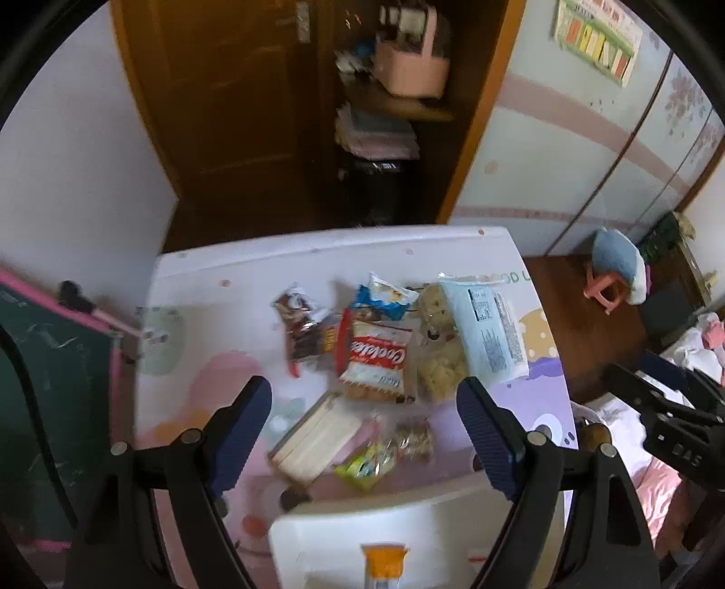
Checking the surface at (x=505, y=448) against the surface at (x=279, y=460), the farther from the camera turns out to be the surface at (x=279, y=460).
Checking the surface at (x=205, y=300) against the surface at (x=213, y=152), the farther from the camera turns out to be the surface at (x=213, y=152).
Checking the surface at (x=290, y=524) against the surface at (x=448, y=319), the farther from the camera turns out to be the surface at (x=448, y=319).
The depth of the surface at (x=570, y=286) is 1.280 m.
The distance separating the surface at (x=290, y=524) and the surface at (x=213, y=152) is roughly 1.516 m.
